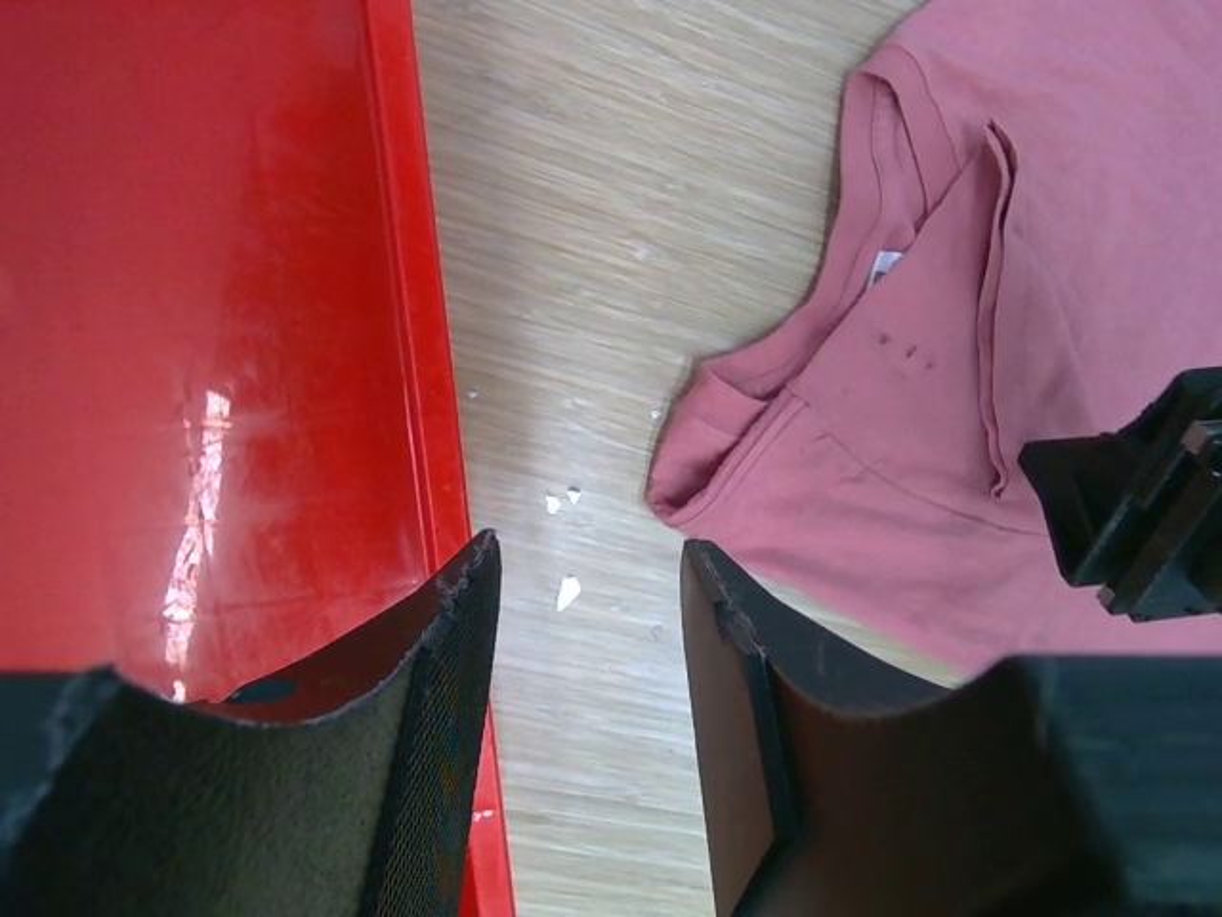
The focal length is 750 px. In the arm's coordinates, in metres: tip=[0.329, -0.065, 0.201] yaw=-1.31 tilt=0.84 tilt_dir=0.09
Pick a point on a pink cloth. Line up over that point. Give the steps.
Pink cloth: pixel (1033, 142)
Where the gripper would land: (517, 481)
Error right in the image: about 0.252 m
Error up in the image: about 0.164 m
Image right, in the arm's axes = (cos(yaw), sin(yaw)) = (cos(-1.31), sin(-1.31)) = (0.258, -0.966)
Image up, in the arm's axes = (-sin(yaw), cos(yaw)) = (0.966, 0.258)
Move = error right * image right + error up * image up = 0.252 * (0.258, -0.966) + 0.164 * (0.966, 0.258) = (0.223, -0.201) m
Target = tip + move = (0.329, -0.065) + (0.223, -0.201) = (0.552, -0.266) m
Length of the move = sqrt(0.223^2 + (-0.201)^2) = 0.300 m
Lined up before the move (within 0.02 m)? 0.300 >= 0.02, so no
